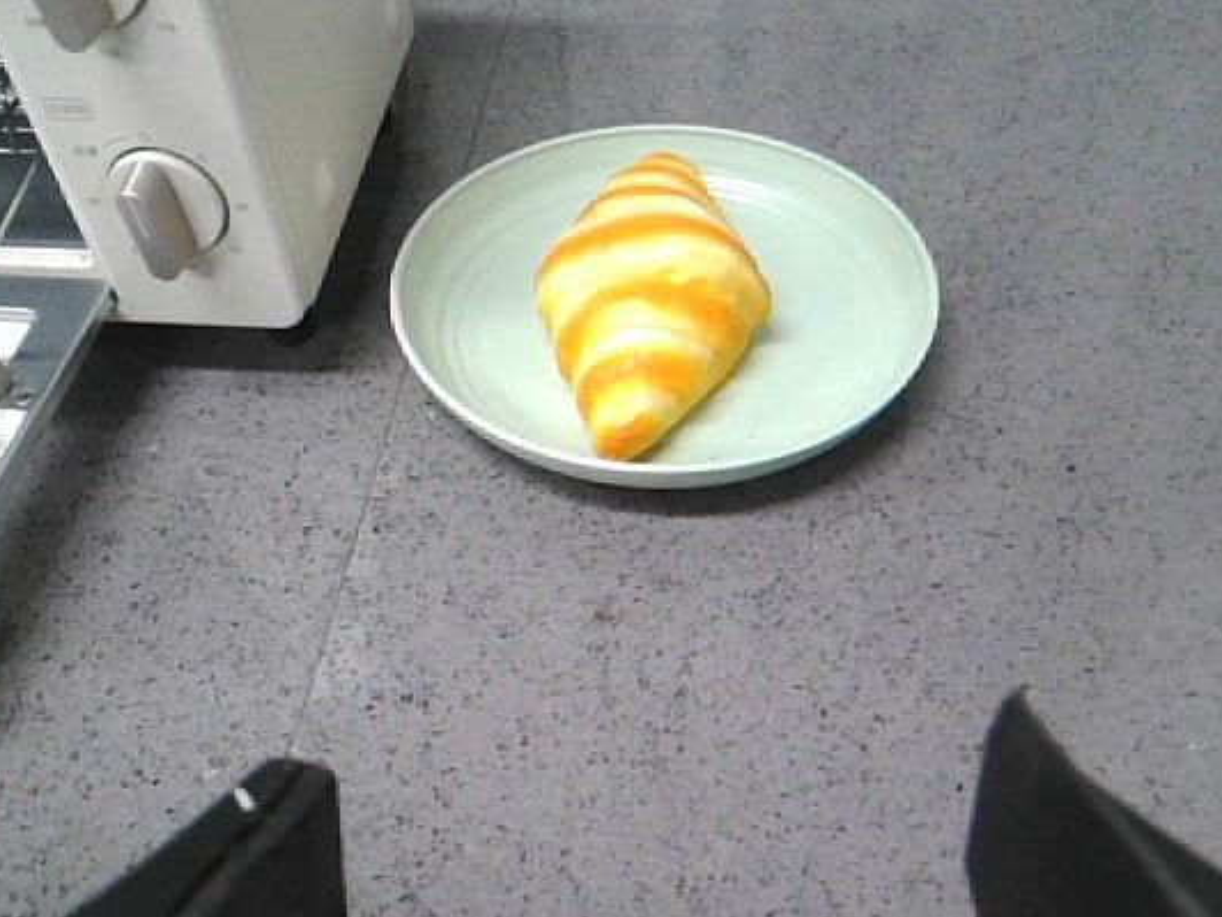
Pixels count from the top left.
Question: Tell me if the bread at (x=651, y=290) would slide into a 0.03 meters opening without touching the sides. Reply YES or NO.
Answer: NO

